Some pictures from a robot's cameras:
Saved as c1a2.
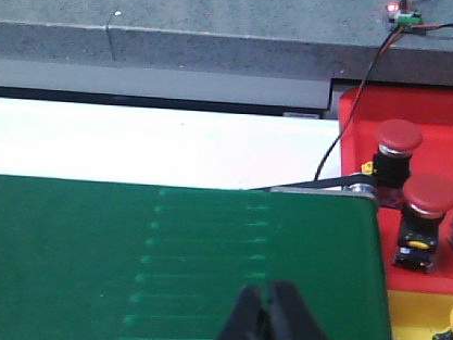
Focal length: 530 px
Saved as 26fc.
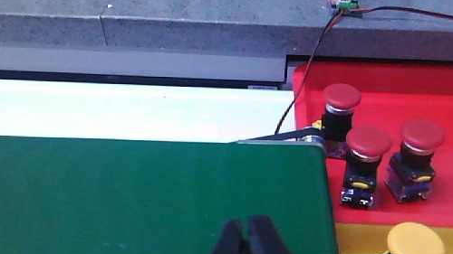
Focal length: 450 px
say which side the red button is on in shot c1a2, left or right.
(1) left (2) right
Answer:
(2)
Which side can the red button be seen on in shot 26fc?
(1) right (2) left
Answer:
(1)
